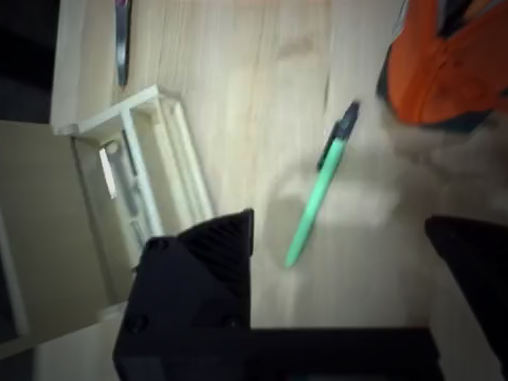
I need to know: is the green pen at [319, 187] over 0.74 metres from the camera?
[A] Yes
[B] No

B

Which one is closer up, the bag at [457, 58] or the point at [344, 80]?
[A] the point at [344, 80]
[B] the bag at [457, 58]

B

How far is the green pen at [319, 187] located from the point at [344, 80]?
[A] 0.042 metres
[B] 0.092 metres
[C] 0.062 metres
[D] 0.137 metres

B

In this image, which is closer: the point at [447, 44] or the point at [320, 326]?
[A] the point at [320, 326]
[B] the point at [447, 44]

B

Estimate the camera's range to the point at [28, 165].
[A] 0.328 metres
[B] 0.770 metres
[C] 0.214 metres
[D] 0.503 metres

A

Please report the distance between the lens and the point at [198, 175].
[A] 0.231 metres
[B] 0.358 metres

B

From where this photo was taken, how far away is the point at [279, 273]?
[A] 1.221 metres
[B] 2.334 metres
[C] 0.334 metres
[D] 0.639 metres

C

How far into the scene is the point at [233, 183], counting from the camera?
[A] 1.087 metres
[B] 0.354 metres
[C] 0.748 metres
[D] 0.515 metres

B

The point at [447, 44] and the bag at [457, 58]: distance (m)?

0.012 metres

